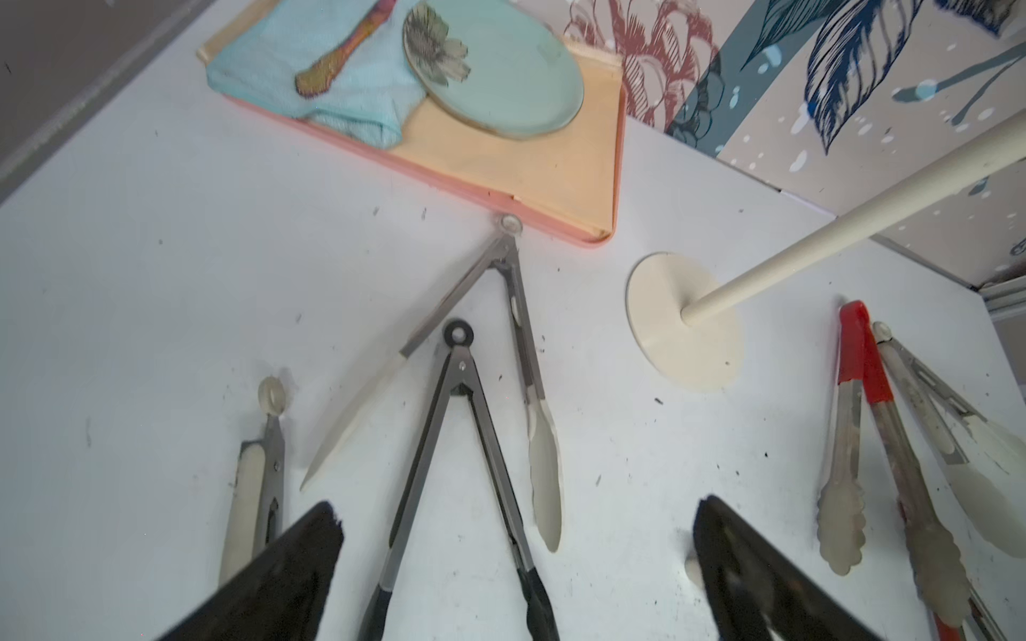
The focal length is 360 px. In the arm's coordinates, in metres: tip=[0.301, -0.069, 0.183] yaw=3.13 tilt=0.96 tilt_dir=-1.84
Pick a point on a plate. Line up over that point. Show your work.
Plate: at (493, 65)
Spot straight below the gripper: (425, 504)
Offset right in the picture ≈ 0.032 m
Offset up in the picture ≈ 0.407 m
Picture right, in the arm's axes = (cos(yaw), sin(yaw)) = (cos(3.13), sin(3.13)) = (-1.000, 0.012)
Picture up, in the arm's axes = (-sin(yaw), cos(yaw)) = (-0.012, -1.000)
Move = offset right * picture right + offset up * picture up = 0.032 * (-1.000, 0.012) + 0.407 * (-0.012, -1.000) = (-0.037, -0.407) m
Target = tip + move = (0.301, -0.069) + (-0.037, -0.407) = (0.264, -0.476) m
Length of the move = sqrt((-0.037)^2 + (-0.407)^2) = 0.409 m
Lined up already (within 0.02 m)? 0.409 >= 0.02, so no
